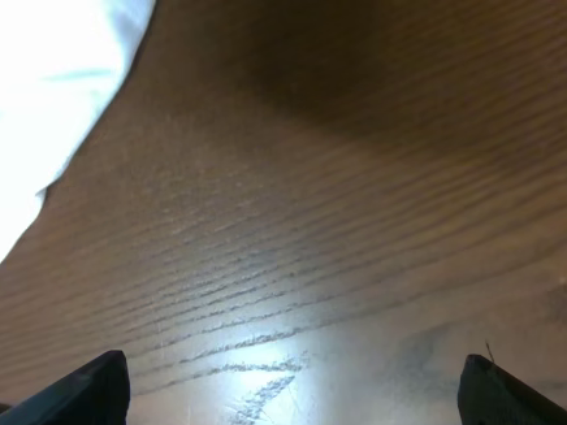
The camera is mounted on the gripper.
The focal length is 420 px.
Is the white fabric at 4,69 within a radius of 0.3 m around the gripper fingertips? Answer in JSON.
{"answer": true}
